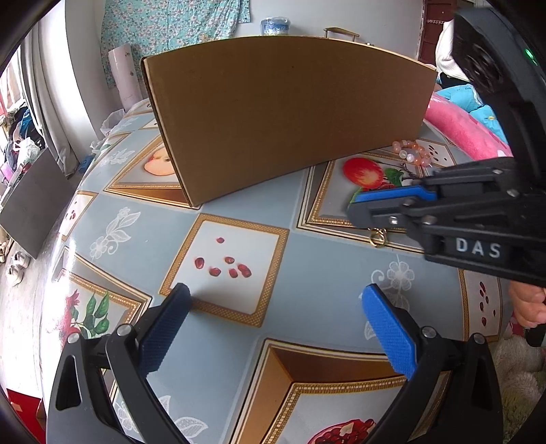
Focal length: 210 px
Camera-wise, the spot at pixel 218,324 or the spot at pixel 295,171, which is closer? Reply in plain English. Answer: Weighing the spot at pixel 218,324 against the spot at pixel 295,171 for camera distance, the nearer is the spot at pixel 218,324.
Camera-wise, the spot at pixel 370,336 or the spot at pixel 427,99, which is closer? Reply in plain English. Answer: Weighing the spot at pixel 370,336 against the spot at pixel 427,99 for camera distance, the nearer is the spot at pixel 370,336.
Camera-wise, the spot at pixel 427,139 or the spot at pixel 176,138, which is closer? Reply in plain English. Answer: Weighing the spot at pixel 427,139 against the spot at pixel 176,138 for camera distance, the nearer is the spot at pixel 176,138.
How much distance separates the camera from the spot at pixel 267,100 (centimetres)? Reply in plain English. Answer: Seen from the camera, the spot at pixel 267,100 lies at a depth of 10.9 centimeters.
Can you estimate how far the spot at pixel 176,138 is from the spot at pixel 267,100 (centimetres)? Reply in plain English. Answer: As the crow flies, the spot at pixel 267,100 to the spot at pixel 176,138 is 5.8 centimeters.
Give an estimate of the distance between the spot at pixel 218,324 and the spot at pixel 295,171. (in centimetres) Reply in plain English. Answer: The direct distance between the spot at pixel 218,324 and the spot at pixel 295,171 works out to 13.3 centimeters.
